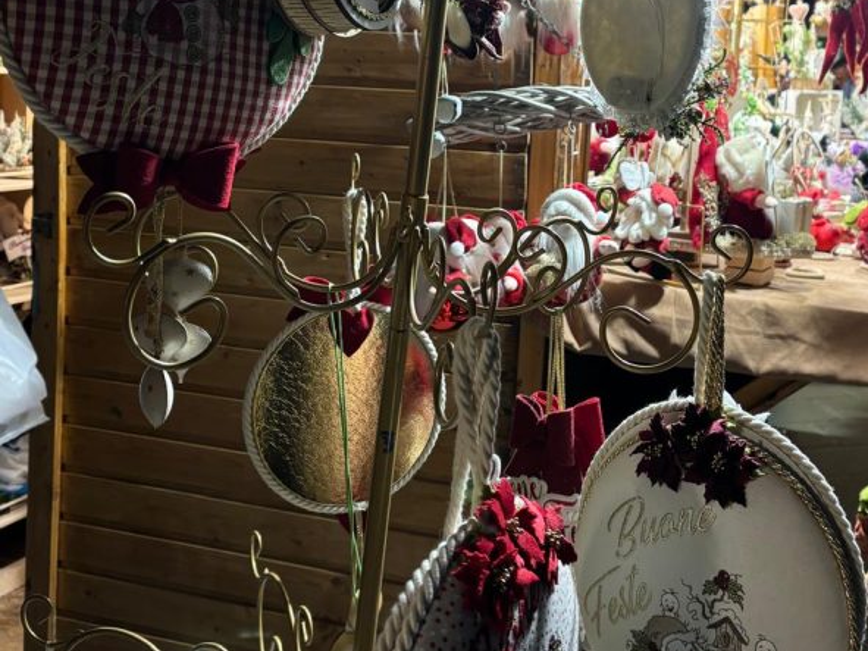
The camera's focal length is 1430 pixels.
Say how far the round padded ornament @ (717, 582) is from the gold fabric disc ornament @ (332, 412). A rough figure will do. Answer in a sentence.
It comes to 36 centimetres.

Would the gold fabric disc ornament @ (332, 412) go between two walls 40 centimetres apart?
Yes.

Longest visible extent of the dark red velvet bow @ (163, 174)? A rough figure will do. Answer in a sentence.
It comes to about 11 centimetres.

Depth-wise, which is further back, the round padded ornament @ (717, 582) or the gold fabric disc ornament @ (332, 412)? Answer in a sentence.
I'd go with the gold fabric disc ornament.

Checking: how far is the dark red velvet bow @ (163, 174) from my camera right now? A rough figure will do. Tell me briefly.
Close to 99 centimetres.

